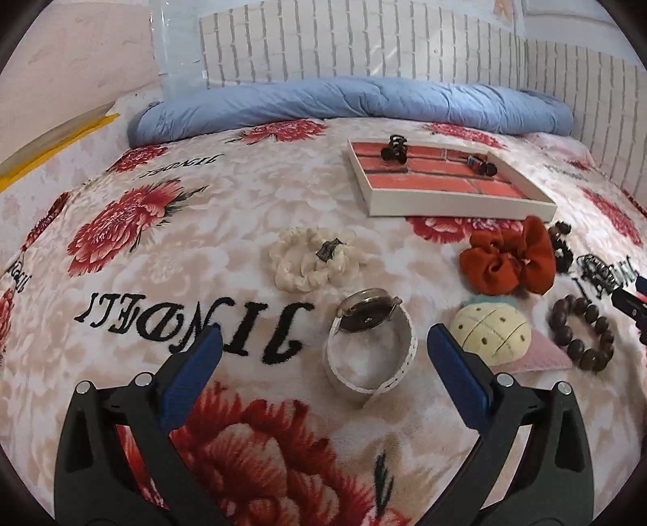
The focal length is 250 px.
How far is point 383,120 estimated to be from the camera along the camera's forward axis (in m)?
0.722

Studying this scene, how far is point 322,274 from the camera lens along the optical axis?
193 millimetres

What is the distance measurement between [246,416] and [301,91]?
88.0 centimetres

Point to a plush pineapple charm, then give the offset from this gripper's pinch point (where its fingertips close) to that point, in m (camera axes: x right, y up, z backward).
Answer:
(491, 334), offset (0.103, -0.012, 0.008)

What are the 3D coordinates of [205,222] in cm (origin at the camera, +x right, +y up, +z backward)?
(-15.1, 4.5, -29.2)

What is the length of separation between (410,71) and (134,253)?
1.346 metres

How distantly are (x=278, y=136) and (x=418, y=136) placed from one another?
0.367 metres

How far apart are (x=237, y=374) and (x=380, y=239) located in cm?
18.6

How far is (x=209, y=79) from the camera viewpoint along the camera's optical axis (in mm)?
937

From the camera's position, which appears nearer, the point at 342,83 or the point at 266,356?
the point at 266,356

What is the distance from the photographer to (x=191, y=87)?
93.4cm

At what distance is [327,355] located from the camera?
141 mm

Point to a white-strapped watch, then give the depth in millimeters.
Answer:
(370, 344), 167 millimeters

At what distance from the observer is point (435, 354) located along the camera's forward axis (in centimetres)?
10.1

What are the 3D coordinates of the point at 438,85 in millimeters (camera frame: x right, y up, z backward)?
(471, 705, -763)

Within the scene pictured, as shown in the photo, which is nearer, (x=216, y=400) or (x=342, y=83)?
(x=216, y=400)

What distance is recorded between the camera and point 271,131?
0.637m

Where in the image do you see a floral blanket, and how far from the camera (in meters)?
(162, 251), 0.252 meters

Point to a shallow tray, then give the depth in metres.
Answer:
(453, 206), 0.270 metres

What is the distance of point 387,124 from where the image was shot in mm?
675

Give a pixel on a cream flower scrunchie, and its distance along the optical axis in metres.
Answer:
(313, 259), 0.211 metres

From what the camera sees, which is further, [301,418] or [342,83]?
[342,83]
